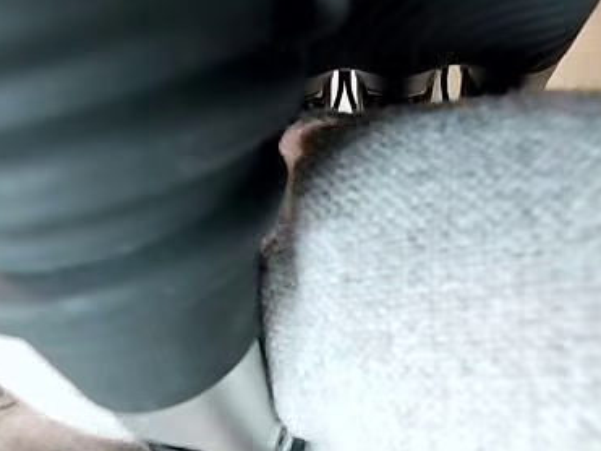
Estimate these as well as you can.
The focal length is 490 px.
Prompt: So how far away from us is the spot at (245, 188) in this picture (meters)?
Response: 0.061 m

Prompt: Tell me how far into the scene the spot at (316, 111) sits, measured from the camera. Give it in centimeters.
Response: 8.5 cm

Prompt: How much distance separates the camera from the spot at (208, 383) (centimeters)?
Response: 7.1 cm

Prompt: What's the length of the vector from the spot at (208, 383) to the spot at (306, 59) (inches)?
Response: 1.8 in

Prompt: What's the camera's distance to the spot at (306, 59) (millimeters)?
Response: 64 mm

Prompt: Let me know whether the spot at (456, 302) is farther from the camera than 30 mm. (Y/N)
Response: Y

